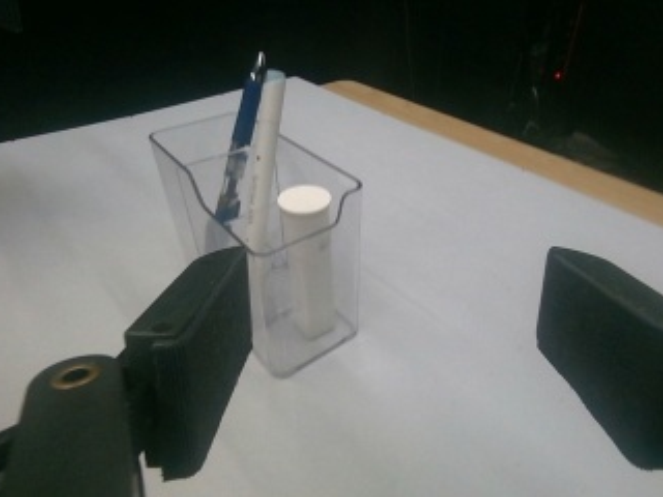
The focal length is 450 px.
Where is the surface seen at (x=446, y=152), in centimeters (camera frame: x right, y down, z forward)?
(12.1, -10.1, 47.0)

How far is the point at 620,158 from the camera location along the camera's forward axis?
5.575ft

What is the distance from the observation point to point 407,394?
0.24m

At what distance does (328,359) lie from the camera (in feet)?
0.85

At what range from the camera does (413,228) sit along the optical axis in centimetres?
36.1

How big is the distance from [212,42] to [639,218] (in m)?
0.94

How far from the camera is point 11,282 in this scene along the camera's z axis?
0.32 meters

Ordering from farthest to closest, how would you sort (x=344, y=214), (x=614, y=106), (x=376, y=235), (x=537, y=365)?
(x=614, y=106)
(x=376, y=235)
(x=537, y=365)
(x=344, y=214)

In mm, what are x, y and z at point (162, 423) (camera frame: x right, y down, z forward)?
(-23, 24, 63)

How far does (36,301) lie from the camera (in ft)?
0.99

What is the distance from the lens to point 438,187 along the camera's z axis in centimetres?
41.3

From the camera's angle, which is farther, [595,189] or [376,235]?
[595,189]

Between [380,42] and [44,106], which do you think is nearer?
[44,106]

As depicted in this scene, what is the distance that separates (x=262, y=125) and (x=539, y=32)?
6.226 ft

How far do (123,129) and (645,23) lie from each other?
68.01 inches

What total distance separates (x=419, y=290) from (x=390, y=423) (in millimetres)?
102

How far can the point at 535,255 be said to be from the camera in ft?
1.08

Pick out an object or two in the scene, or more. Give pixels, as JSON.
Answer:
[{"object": "holder", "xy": [260, 249]}]
